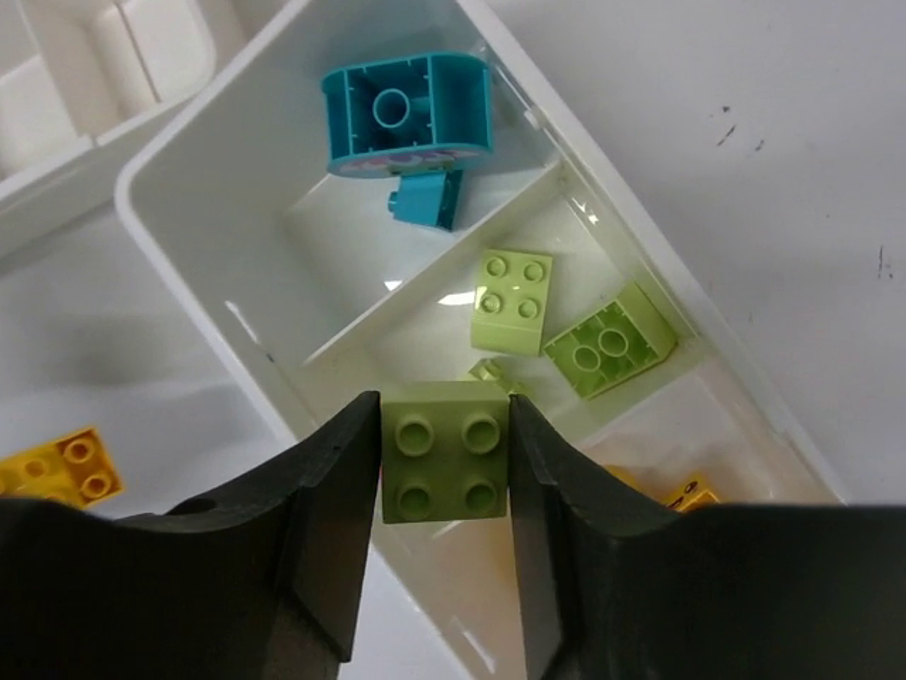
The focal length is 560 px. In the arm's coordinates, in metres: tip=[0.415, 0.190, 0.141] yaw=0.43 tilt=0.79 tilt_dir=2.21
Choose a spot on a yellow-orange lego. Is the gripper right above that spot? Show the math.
Yellow-orange lego: pixel (71, 471)
Spot straight below the gripper: (443, 407)
Offset right in the picture ~ -0.159 m
Offset up in the picture ~ -0.040 m
Picture right, in the arm's axes = (cos(yaw), sin(yaw)) = (cos(0.43), sin(0.43)) = (0.909, 0.417)
Picture up, in the arm's axes = (-sin(yaw), cos(yaw)) = (-0.417, 0.909)
Move = offset right * picture right + offset up * picture up = -0.159 * (0.909, 0.417) + (-0.040) * (-0.417, 0.909) = (-0.128, -0.103) m
New position = tip + move = (0.415, 0.190) + (-0.128, -0.103) = (0.287, 0.087) m
Length of the move = sqrt((-0.128)**2 + (-0.103)**2) = 0.164 m
Lined up (within 0.02 m)? 0.164 >= 0.02, so no
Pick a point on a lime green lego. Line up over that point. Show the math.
Lime green lego: pixel (445, 428)
Spot straight below the gripper: (443, 407)
Offset right in the picture ~ 0.005 m
Offset up in the picture ~ -0.001 m
Picture right, in the arm's axes = (cos(yaw), sin(yaw)) = (cos(0.43), sin(0.43)) = (0.909, 0.417)
Picture up, in the arm's axes = (-sin(yaw), cos(yaw)) = (-0.417, 0.909)
Move = offset right * picture right + offset up * picture up = 0.005 * (0.909, 0.417) + (-0.001) * (-0.417, 0.909) = (0.005, 0.001) m
New position = tip + move = (0.415, 0.190) + (0.005, 0.001) = (0.420, 0.191) m
Length of the move = sqrt(0.005**2 + 0.001**2) = 0.005 m
Lined up already (within 0.02 m)? 0.005 < 0.02, so yes
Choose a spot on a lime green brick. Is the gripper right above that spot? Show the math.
Lime green brick: pixel (514, 279)
Spot straight below the gripper: (443, 407)
Offset right in the picture ~ 0.005 m
Offset up in the picture ~ 0.033 m
Picture right, in the arm's axes = (cos(yaw), sin(yaw)) = (cos(0.43), sin(0.43)) = (0.909, 0.417)
Picture up, in the arm's axes = (-sin(yaw), cos(yaw)) = (-0.417, 0.909)
Move = offset right * picture right + offset up * picture up = 0.005 * (0.909, 0.417) + 0.033 * (-0.417, 0.909) = (-0.009, 0.032) m
New position = tip + move = (0.415, 0.190) + (-0.009, 0.032) = (0.406, 0.222) m
Length of the move = sqrt((-0.009)**2 + 0.032**2) = 0.033 m
Lined up (within 0.02 m)? 0.033 >= 0.02, so no
